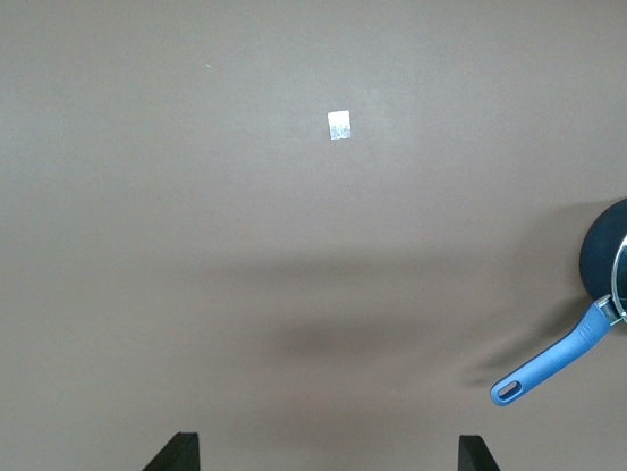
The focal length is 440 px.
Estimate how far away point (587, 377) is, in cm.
59.5
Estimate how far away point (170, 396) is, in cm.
59.0
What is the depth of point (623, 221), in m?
0.483
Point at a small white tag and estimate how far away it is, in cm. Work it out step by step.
Location: (339, 127)
Edge pixels: (337, 111), (341, 139)
Span in the image = √((341 − 337)² + (139 − 111)²) = 28 px
Actual span ≈ 3.2 cm
Depth = focal length × actual span / span in the image = 440 × 3.2 / 28 = 50.3 cm
